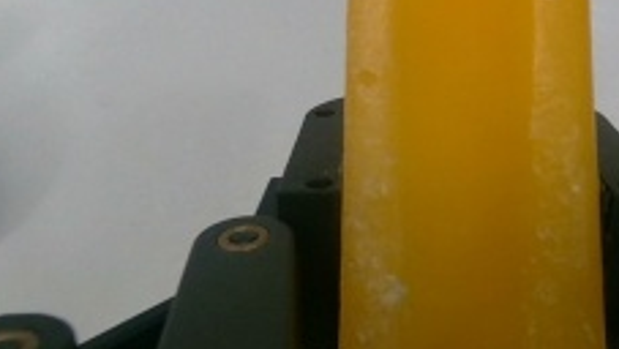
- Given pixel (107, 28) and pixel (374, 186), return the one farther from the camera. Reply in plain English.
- Depth comparison of pixel (107, 28) and pixel (374, 186): the farther is pixel (107, 28).
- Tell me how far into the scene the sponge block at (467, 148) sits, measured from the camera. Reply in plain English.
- The sponge block at (467, 148) sits 0.071 m from the camera.
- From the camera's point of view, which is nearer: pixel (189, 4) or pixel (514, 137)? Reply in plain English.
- Of the two, pixel (189, 4) and pixel (514, 137), the one nearest the camera is pixel (514, 137).
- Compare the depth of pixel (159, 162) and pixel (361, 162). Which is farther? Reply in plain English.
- Ranking pixel (159, 162) and pixel (361, 162) by depth, the farther comes out as pixel (159, 162).
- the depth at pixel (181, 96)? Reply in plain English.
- In this image, the depth of pixel (181, 96) is roughly 0.215 m.
